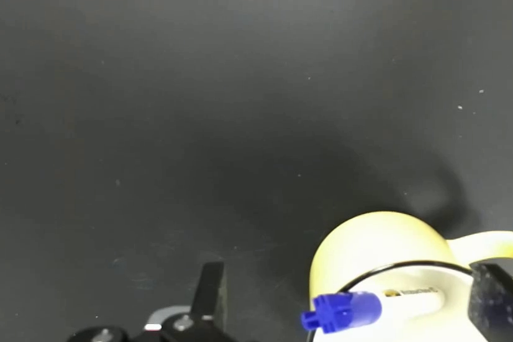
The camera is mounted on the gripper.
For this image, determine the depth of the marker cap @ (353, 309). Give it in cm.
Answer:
18.1 centimetres
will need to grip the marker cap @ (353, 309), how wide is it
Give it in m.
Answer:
0.014 metres
